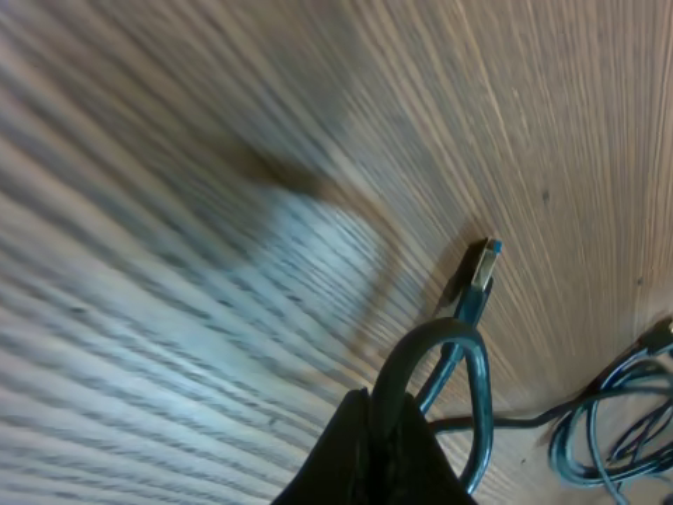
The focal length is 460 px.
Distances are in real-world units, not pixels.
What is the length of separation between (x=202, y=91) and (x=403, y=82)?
38 millimetres

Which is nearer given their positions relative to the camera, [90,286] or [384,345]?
[90,286]

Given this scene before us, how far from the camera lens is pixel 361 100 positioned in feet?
0.290

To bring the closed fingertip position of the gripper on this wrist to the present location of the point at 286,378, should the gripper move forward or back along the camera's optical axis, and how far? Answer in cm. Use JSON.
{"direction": "forward", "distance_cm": 3.7}

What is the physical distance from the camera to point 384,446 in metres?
0.074

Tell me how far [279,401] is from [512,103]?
0.105 m

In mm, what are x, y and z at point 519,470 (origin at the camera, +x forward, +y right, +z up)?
(339, 143, -170)

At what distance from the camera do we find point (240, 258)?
0.324 ft

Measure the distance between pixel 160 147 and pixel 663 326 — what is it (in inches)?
13.20

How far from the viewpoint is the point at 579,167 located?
0.442 feet

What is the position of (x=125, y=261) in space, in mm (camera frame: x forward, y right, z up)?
(88, -38, -2)

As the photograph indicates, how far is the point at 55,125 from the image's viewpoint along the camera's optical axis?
70 millimetres

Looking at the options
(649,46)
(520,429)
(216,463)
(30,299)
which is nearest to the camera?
(30,299)

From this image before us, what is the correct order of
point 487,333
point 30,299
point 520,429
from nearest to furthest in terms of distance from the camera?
point 30,299, point 487,333, point 520,429

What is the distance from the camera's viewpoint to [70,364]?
9.6cm

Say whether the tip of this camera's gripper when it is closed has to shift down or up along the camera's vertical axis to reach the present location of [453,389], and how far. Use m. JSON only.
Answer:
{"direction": "down", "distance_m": 0.024}

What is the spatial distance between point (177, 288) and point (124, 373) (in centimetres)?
2.5

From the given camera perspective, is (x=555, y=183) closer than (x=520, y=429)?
Yes

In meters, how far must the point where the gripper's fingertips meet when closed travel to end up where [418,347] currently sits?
0.016

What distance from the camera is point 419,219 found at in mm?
116

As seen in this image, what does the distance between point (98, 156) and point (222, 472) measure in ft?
0.362

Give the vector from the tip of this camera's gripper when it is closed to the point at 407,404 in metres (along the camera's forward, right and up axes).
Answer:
(-0.010, 0.005, 0.005)

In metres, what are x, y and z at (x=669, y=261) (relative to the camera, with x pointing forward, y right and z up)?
(0.224, 0.178, -0.005)

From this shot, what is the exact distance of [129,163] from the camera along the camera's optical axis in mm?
77

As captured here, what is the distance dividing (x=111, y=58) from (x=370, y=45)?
42 mm

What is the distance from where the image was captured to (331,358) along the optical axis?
0.136 meters

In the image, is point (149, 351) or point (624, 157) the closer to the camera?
point (149, 351)
